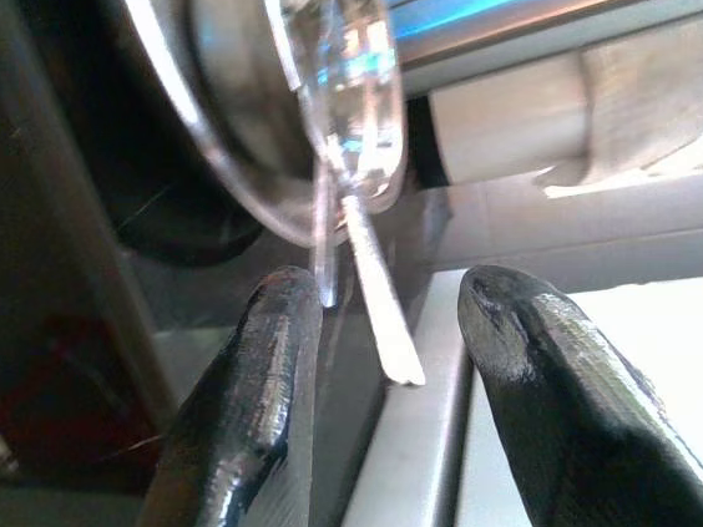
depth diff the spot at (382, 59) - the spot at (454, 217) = -45.9cm
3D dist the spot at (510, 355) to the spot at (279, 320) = 3.6cm
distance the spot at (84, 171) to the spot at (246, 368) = 10.8cm
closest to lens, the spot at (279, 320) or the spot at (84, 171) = The spot at (279, 320)
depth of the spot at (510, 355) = 7.7cm
